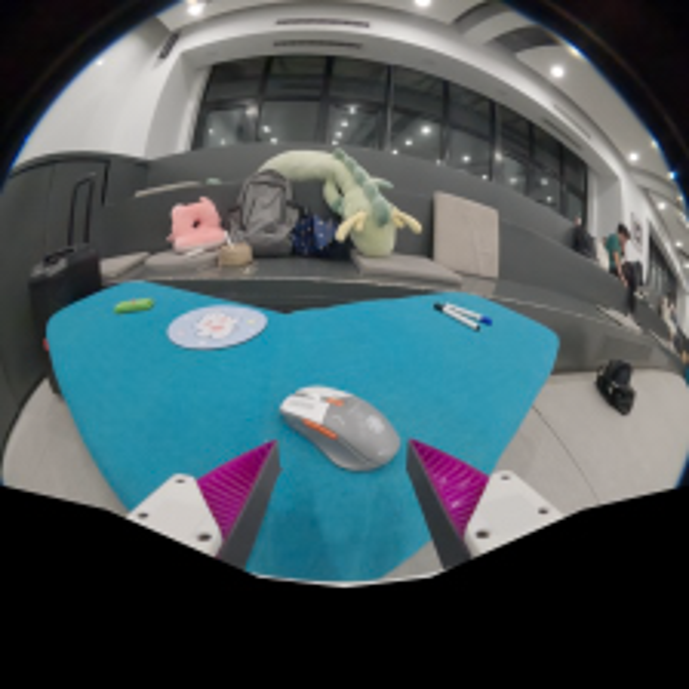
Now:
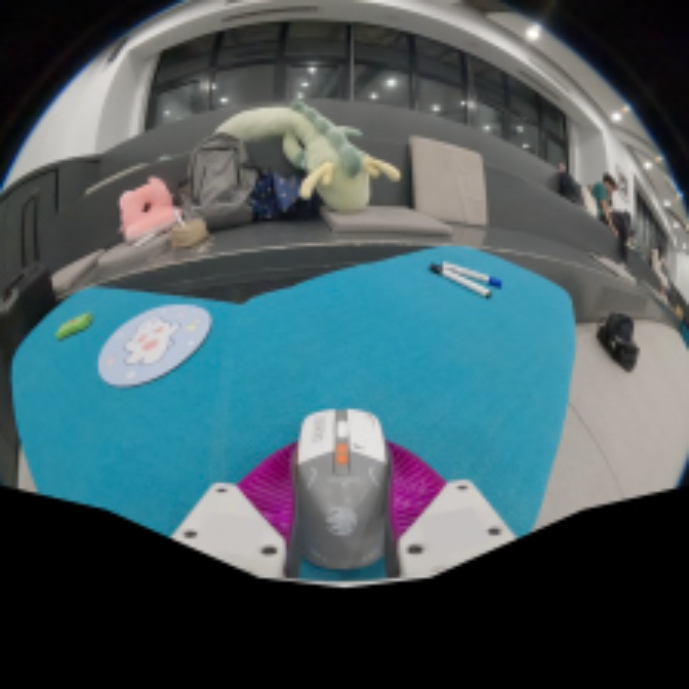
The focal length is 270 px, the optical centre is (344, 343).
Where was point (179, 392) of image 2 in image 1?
[245, 356]
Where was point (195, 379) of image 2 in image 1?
[257, 351]
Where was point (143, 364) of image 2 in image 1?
[212, 338]
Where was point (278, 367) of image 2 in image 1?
[317, 351]
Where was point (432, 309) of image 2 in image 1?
[429, 332]
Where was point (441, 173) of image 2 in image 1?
[459, 228]
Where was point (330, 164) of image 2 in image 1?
[363, 213]
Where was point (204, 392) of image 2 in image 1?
[265, 358]
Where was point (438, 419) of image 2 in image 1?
[420, 390]
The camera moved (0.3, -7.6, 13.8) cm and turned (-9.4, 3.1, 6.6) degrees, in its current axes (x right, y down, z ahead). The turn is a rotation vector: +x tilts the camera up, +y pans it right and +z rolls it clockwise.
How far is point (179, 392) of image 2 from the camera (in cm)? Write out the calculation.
Same point in image 1: (245, 356)
Lens distortion: too large to triangulate
Depth ≈ 24.3 cm
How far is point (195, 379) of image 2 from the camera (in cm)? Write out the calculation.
Same point in image 1: (257, 351)
Lens distortion: too large to triangulate
Depth ≈ 25.9 cm
